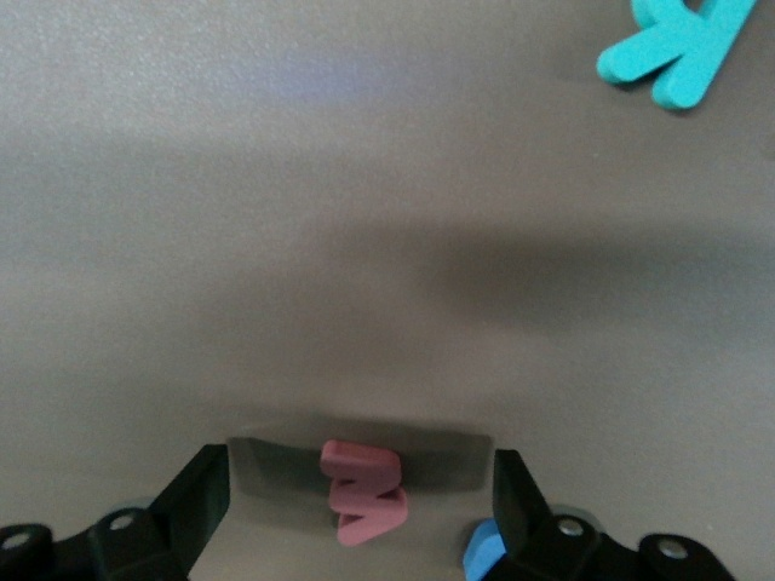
How far is the blue letter near [483, 552] from me, looking through this camera, in cm? A rough figure will do. Answer: 15 cm.
In image space from the wrist cam, does the gripper go up or down toward the blue letter near [483, 552]? Answer: Looks like down.
Checking alignment with the blue letter near [483, 552]: does the arm go left or right? Answer: I'm going with right.
